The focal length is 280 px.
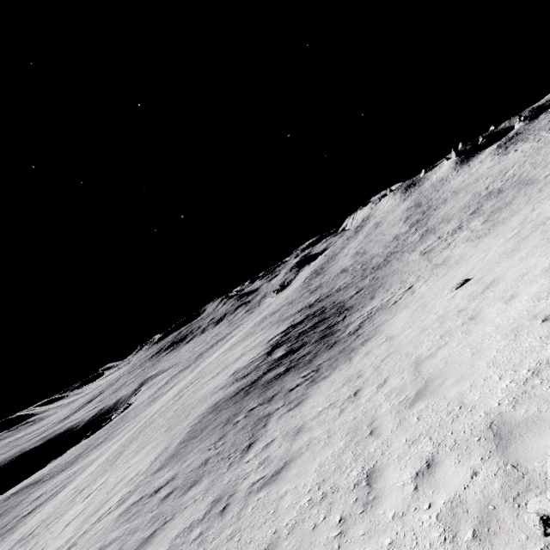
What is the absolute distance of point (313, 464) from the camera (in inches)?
249

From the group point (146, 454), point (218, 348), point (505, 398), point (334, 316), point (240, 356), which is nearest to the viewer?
point (505, 398)

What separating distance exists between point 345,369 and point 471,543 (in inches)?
365

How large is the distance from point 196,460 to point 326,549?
28.9 ft

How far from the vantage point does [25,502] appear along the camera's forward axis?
1598 inches

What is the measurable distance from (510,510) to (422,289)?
663 inches

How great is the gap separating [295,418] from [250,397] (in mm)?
6062

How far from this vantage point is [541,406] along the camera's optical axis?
3.66 m

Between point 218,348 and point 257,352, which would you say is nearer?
point 257,352

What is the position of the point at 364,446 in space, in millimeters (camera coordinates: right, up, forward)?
(1880, -3590, 5758)

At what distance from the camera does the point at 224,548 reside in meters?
5.35

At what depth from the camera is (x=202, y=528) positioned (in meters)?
6.49

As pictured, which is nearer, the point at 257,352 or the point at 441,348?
the point at 441,348

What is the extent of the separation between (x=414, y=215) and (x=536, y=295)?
5880cm

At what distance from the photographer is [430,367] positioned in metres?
7.07

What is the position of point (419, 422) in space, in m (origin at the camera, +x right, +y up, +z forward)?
(2.77, -2.82, 5.27)

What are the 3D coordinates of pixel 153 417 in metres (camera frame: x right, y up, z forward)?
(-13.27, -15.52, 30.00)

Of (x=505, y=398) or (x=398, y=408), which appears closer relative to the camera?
(x=505, y=398)

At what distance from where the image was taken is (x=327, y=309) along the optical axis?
2984 cm

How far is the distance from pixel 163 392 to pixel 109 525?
195 ft

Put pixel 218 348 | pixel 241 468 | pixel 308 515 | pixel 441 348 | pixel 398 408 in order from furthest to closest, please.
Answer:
pixel 218 348 > pixel 241 468 > pixel 441 348 > pixel 398 408 > pixel 308 515

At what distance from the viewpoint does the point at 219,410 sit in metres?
15.7

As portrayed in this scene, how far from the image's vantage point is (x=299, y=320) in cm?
3180
